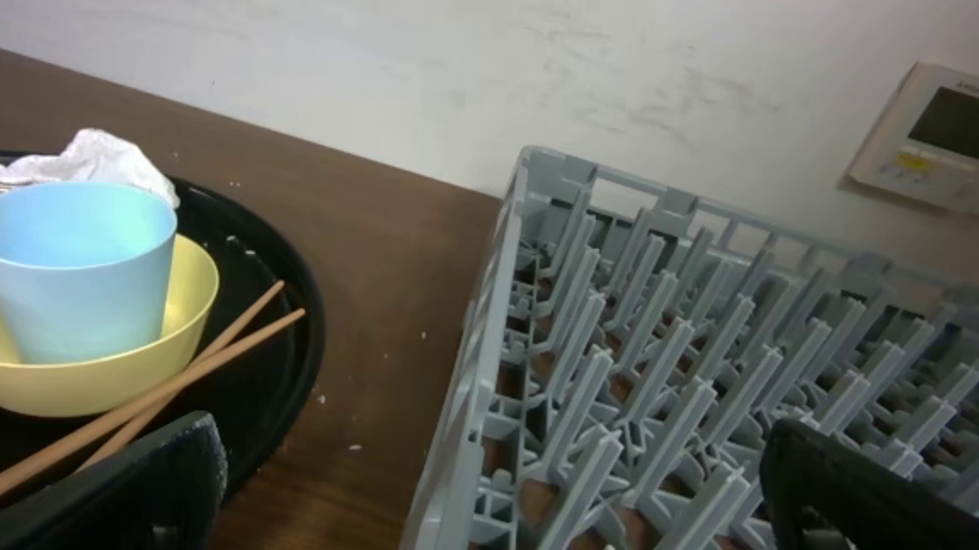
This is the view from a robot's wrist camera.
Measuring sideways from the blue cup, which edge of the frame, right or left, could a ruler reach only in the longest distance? right
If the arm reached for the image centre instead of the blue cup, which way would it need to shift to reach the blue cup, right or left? left
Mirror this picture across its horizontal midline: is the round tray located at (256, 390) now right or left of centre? left
